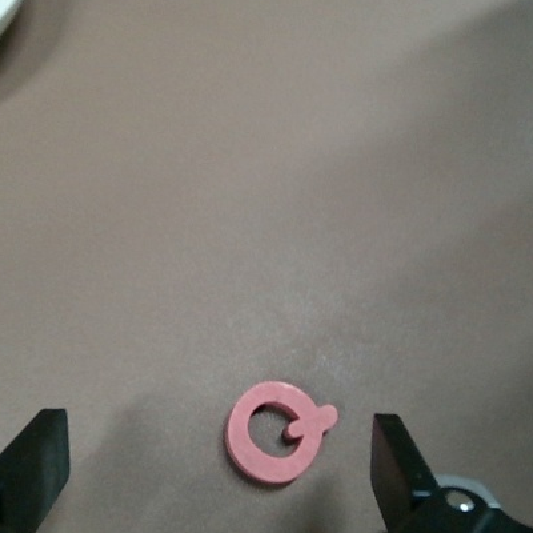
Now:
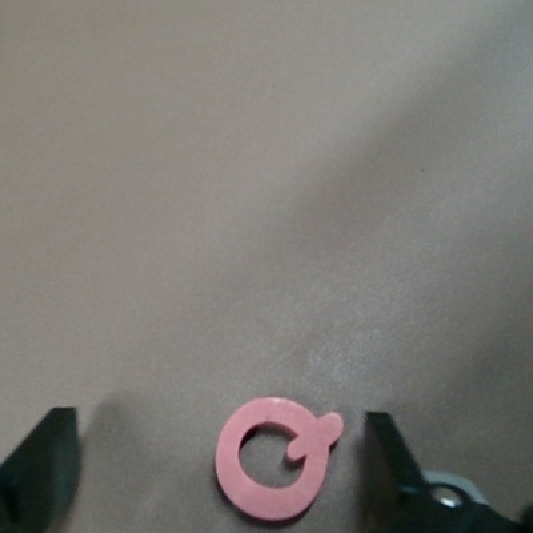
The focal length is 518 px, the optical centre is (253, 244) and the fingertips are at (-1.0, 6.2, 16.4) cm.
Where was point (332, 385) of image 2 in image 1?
[332, 383]
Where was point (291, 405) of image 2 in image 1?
[297, 392]
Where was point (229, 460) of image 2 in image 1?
[240, 426]
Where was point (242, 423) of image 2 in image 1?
[255, 399]
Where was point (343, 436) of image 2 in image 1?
[336, 426]
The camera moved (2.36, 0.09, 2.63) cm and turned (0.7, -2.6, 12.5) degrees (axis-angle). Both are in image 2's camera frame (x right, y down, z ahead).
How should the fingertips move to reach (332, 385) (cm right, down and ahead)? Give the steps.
In image 1: (332, 383)
Lens distortion: small
With the camera's turn undone = (332, 383) rotated by (-0.7, 2.6, -12.5) degrees = (386, 368)
Parallax in x = 386 - 332 = 54 px
Pixels from centre = 386 - 253 = 133 px
Depth = (focal length × move right - pixels from centre × move ahead) / parallax = (518 × 2.36 - 133 × 2.63) / 54 = (1222.48 - 349.79) / 54 = 872.69 / 54 = 16.2 cm
Right of the camera = (x - centre x) × depth / focal length = (332 - 253) × 16.2 / 518 = 2.5 cm
Down from the camera = (y - centre y) × depth / focal length = (385 - 244) × 16.2 / 518 = 4.4 cm
Offset = (right, down, depth) - fingertips = (2.5, 4.4, 16.2) - (-1.0, 6.2, 16.4) = (3.5, -1.8, -0.2) cm
Would closing now pinch that exact spot? maybe
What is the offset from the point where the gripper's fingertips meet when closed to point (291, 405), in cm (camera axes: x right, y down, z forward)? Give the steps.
In image 1: (297, 392)
Lens distortion: small
With the camera's turn undone = (297, 392) rotated by (-0.7, 2.6, -12.5) degrees = (353, 384)
Parallax in x = 353 - 291 = 62 px
Pixels from centre = 353 - 253 = 100 px
Depth = (focal length × move right - pixels from centre × move ahead) / parallax = (518 × 2.36 - 100 × 2.63) / 62 = (1222.48 - 263) / 62 = 959.48 / 62 = 15.5 cm
Right of the camera = (x - centre x) × depth / focal length = (291 - 253) × 15.5 / 518 = 1.1 cm
Down from the camera = (y - centre y) × depth / focal length = (405 - 244) × 15.5 / 518 = 4.8 cm
Offset = (right, down, depth) - fingertips = (1.1, 4.8, 15.5) - (-1.0, 6.2, 16.4) = (2.1, -1.4, -0.9) cm
Would closing now pinch that exact spot? maybe
